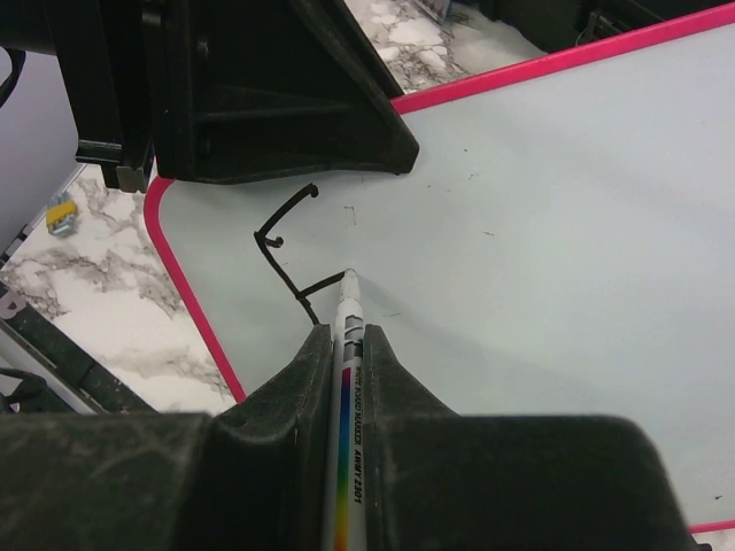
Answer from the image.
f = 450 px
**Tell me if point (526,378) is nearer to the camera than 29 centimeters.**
Yes.

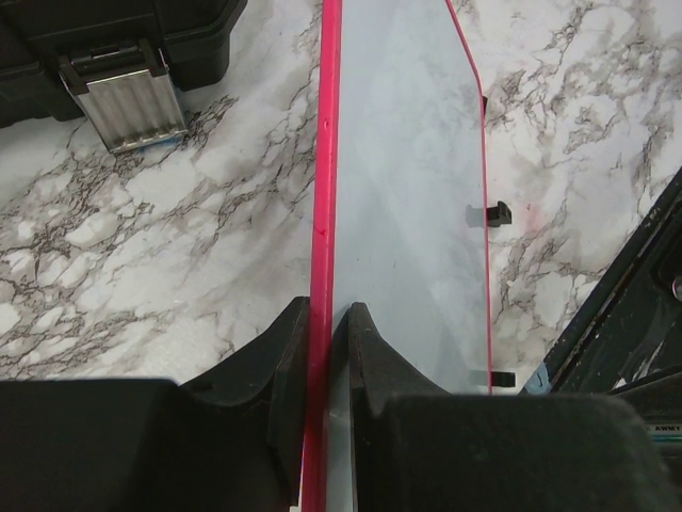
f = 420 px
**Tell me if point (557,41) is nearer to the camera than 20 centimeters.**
No.

